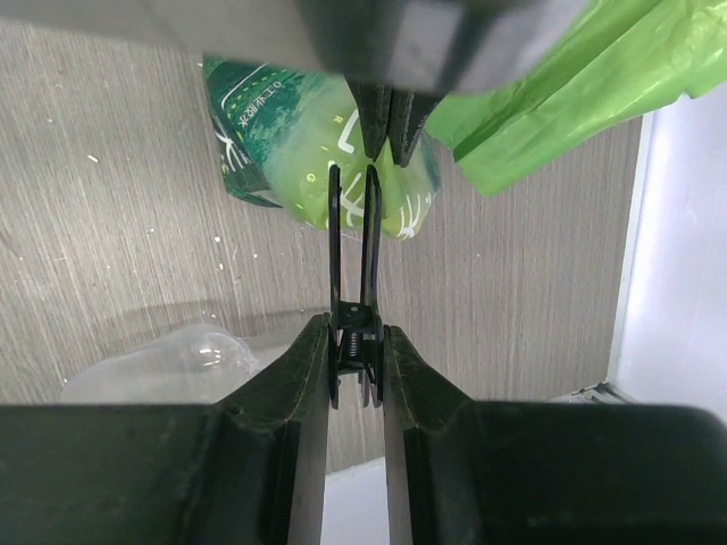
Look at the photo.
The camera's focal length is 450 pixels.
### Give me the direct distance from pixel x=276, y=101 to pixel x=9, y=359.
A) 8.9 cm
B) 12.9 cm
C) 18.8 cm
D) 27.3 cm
D

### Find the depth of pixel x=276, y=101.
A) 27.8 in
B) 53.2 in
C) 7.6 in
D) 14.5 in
C

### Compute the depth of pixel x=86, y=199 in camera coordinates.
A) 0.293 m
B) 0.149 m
A

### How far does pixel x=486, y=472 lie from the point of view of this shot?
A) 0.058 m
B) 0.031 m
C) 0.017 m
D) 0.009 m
B

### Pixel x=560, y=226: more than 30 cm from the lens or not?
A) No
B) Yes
B

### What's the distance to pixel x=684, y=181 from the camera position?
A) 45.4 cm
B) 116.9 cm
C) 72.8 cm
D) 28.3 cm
A

